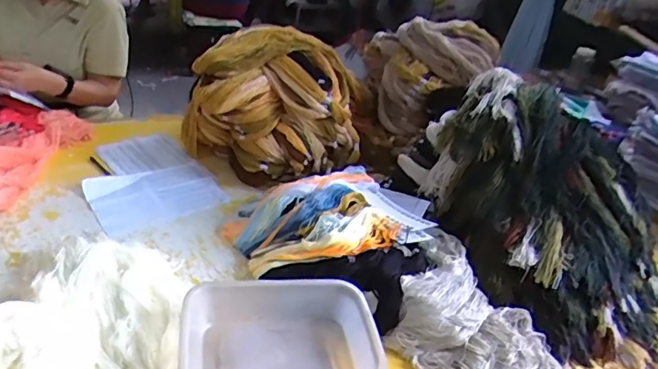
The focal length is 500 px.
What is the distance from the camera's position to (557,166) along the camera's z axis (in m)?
1.095

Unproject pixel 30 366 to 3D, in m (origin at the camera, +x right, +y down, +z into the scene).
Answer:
(-0.404, 0.246, 0.652)

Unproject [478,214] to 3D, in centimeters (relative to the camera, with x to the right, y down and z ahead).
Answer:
(31.8, 6.5, 108.1)

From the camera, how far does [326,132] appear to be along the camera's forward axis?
1.236 metres

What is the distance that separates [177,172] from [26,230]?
38.3cm

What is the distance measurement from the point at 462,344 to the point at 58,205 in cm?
89.0

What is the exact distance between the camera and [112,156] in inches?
51.35

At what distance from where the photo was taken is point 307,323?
0.838 metres

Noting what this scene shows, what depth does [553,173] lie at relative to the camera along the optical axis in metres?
1.069

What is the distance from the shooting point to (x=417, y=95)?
56.81 inches

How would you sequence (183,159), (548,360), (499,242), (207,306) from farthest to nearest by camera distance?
1. (183,159)
2. (499,242)
3. (548,360)
4. (207,306)

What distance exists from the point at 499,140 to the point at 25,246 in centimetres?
102.5

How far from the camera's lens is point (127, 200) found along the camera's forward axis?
3.731ft

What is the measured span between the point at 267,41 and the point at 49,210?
25.25 inches

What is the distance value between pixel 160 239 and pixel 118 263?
0.627ft

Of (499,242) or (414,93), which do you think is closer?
(499,242)

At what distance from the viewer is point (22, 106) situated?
122.3cm

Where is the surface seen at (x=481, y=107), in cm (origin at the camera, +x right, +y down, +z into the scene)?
(35.4, -17.9, 118.5)

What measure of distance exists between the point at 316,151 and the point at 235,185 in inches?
9.09

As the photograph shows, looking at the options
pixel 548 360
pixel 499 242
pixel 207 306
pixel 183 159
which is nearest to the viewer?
pixel 207 306

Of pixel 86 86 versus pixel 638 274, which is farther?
pixel 86 86

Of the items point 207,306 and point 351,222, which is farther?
point 351,222

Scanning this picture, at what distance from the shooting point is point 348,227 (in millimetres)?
997
